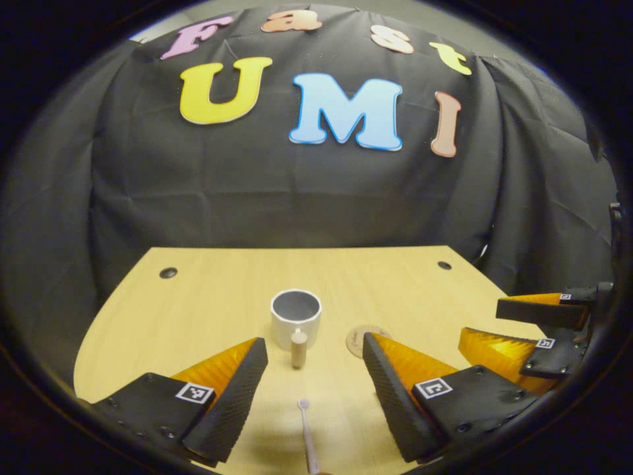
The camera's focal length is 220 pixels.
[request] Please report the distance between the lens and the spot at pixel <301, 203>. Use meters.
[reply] About 0.717 meters.
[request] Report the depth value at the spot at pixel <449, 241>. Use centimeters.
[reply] About 79.1 centimeters.
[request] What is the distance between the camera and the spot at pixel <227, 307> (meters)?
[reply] About 0.414 meters.
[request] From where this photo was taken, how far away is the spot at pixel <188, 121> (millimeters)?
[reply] About 497 millimeters.
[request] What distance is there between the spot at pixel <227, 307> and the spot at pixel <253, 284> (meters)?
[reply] About 0.108 meters.
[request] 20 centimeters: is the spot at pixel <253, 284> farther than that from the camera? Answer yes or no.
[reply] Yes.
